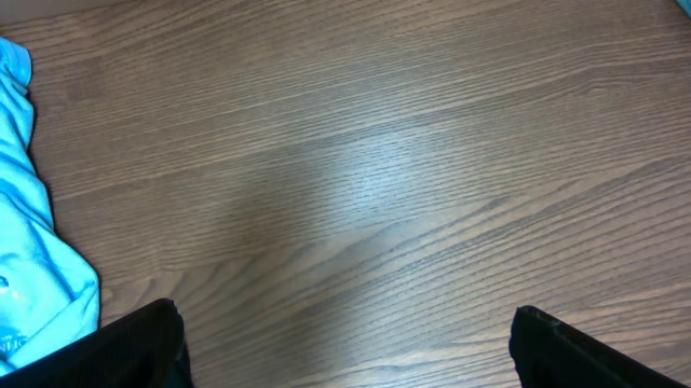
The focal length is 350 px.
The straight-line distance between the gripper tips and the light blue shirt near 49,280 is 31.8 centimeters.
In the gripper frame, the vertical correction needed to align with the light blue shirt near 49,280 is 12.0 centimeters down.
